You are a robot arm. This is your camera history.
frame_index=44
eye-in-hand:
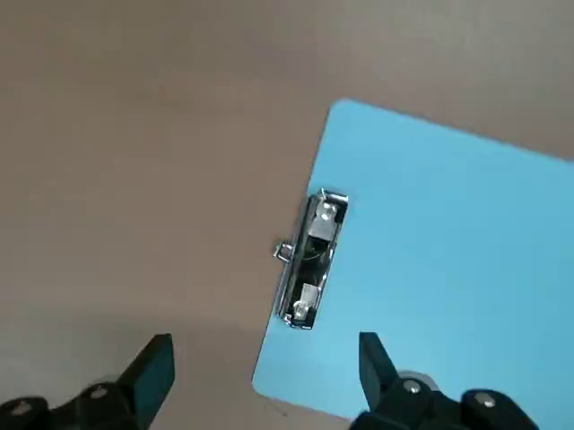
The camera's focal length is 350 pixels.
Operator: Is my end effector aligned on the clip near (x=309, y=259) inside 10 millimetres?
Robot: No
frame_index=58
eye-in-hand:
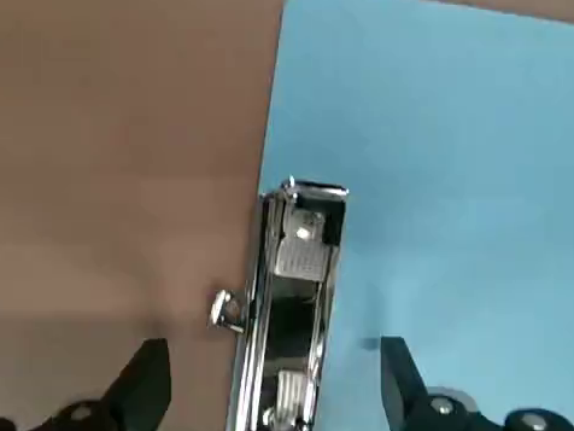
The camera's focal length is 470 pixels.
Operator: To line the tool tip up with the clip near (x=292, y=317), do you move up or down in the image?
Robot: up
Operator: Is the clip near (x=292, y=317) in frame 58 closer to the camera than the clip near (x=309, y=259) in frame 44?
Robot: Yes
